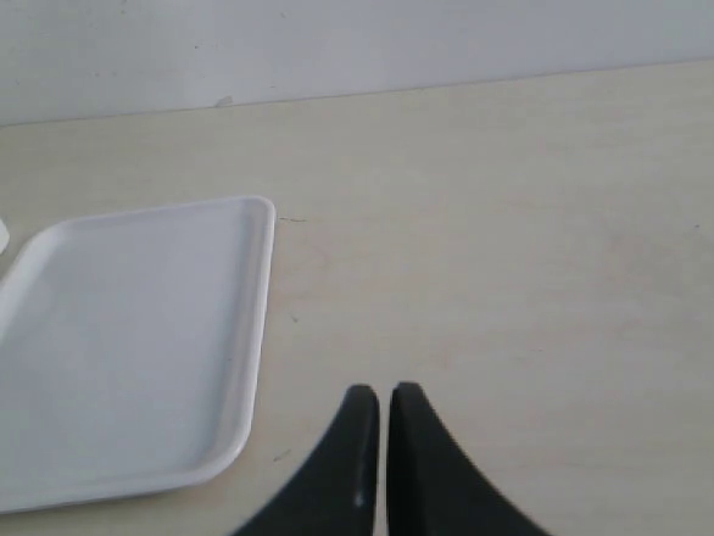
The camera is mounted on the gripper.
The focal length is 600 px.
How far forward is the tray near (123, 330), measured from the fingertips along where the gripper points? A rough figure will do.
Estimated 26 cm.
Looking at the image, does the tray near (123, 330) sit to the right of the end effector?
Nope
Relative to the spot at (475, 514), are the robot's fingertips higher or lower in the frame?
The robot's fingertips are higher in the frame.
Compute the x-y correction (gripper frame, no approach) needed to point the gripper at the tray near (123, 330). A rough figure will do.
Go 17 cm left and 11 cm down.
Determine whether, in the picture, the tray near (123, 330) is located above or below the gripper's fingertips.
The tray near (123, 330) appears above the gripper's fingertips in the picture.
